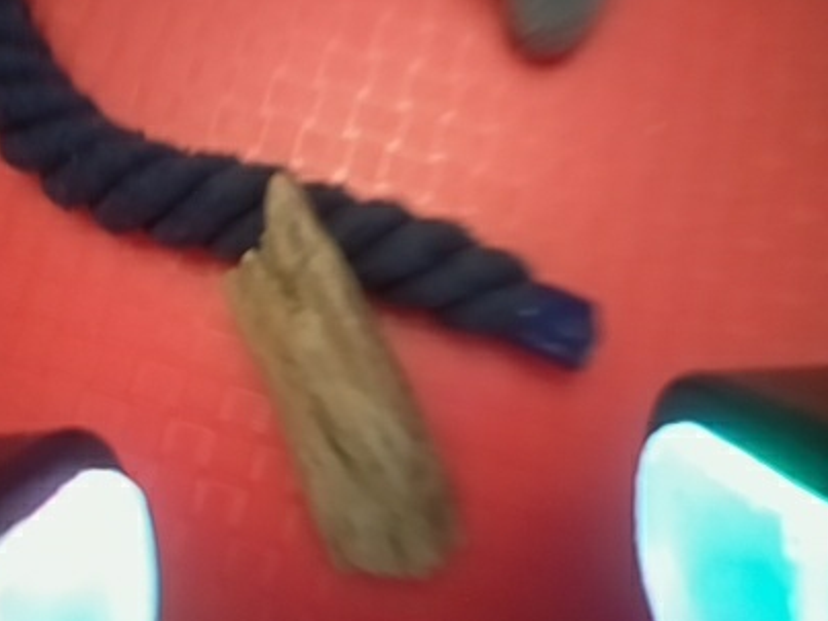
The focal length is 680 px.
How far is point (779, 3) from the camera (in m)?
0.135
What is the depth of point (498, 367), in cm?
12.0
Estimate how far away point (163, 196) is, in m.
0.112
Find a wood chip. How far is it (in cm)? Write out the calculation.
Location: (348, 414)
Endpoints: (265, 222), (413, 577)
Apparent size = sqrt((413 - 265)^2 + (577 - 222)^2) = 385 px
True size ≈ 5.9 cm
Depth = focal length * true size / apparent size = 680 * 5.9 / 385 = 10.4 cm
